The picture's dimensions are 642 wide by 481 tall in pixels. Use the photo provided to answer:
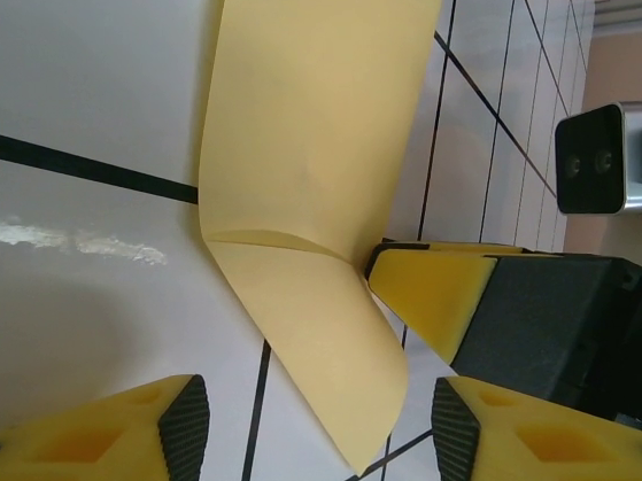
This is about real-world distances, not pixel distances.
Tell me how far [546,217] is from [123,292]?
491mm

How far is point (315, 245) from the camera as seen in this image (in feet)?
0.491

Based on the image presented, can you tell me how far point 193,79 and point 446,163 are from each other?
16.4 cm

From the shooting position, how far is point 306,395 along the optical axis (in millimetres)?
154

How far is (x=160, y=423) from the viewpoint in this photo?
0.072 metres

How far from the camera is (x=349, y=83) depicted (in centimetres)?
15.5

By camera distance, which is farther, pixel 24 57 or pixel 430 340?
pixel 430 340

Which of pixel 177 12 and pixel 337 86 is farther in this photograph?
pixel 337 86

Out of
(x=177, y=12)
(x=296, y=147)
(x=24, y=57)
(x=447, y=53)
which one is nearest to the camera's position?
(x=24, y=57)

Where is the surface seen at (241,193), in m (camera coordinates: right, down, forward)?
(-0.021, -0.013, 0.120)

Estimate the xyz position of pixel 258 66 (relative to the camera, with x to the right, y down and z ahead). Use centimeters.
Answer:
(-1.7, -4.6, 11.9)

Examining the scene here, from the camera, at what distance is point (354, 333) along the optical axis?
16.8 centimetres

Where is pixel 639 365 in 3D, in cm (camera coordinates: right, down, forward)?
(9.8, 3.9, 14.2)

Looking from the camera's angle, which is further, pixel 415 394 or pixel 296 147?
pixel 415 394

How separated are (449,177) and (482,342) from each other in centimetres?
12.7

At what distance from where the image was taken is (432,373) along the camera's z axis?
0.839ft

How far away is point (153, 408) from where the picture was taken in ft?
0.247

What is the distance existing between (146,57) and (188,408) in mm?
71

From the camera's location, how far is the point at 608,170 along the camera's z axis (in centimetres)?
16.8

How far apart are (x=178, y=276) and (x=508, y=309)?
3.76 inches

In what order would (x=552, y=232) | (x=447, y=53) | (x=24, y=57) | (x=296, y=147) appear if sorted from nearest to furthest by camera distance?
1. (x=24, y=57)
2. (x=296, y=147)
3. (x=447, y=53)
4. (x=552, y=232)

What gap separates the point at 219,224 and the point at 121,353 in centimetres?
3.8

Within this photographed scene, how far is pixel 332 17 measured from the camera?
0.142m
